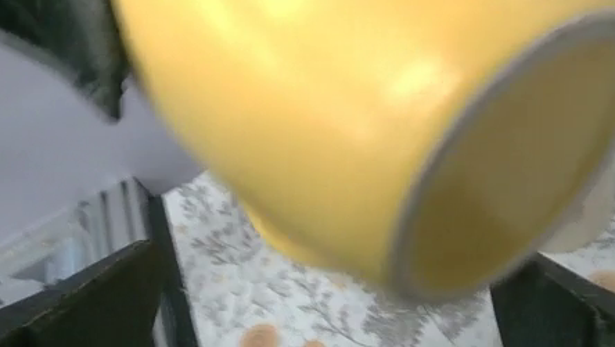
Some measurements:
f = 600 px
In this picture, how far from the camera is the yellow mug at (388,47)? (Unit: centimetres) About 8.1 cm.
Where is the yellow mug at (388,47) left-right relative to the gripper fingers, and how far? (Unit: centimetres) 0.9 cm right.
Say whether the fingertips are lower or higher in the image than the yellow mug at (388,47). Lower.
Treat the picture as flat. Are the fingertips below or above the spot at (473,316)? Above.
